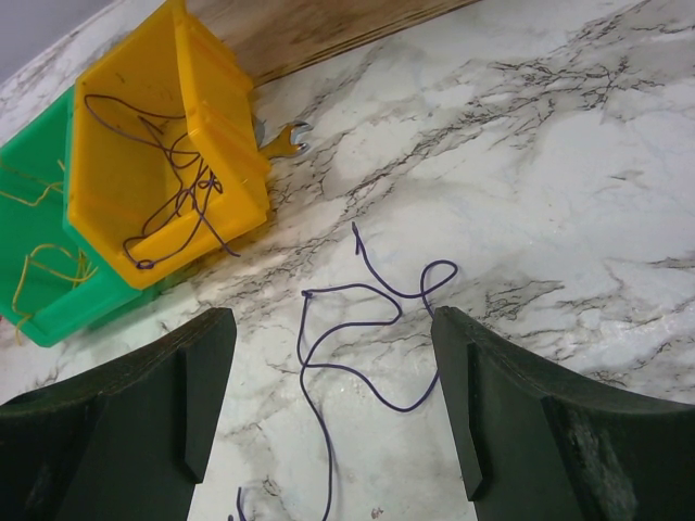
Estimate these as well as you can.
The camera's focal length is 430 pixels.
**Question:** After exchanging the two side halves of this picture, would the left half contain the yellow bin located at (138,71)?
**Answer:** no

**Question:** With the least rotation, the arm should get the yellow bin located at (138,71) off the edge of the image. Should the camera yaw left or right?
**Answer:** right

